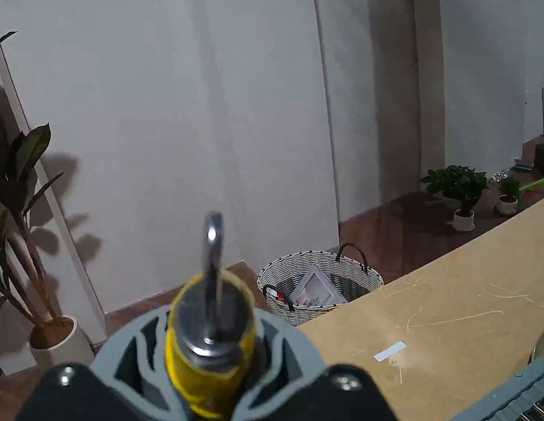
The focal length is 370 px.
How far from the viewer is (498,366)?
42.2cm

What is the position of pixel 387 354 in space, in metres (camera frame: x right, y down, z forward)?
(0.147, 0.180, 0.467)

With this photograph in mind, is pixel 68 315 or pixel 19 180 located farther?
pixel 68 315

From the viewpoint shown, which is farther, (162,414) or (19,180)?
(19,180)

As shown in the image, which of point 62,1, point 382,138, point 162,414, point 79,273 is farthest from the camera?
point 382,138

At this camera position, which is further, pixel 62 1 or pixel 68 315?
pixel 68 315

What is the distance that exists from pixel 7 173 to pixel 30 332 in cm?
67.2

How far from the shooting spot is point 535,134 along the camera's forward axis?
3.053 meters

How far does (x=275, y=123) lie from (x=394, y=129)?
0.929 metres

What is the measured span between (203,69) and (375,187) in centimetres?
128.6

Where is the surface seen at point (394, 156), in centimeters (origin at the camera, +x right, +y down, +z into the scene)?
(75.7, -33.1, 230.8)

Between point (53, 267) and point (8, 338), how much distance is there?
1.311ft

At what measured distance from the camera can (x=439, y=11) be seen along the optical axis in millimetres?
1884

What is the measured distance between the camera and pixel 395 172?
92.52 inches

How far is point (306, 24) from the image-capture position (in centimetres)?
156.1

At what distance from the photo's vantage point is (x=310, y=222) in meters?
1.940

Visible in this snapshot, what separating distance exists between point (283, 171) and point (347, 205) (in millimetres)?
659

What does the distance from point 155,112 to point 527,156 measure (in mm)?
2677

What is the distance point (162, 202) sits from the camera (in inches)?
67.41

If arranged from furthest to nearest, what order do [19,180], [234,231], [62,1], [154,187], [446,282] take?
1. [234,231]
2. [154,187]
3. [62,1]
4. [19,180]
5. [446,282]

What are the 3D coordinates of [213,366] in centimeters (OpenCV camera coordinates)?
(-1.2, 3.5, 8.0)

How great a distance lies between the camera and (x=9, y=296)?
1.174m

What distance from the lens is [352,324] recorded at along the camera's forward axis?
0.518 meters
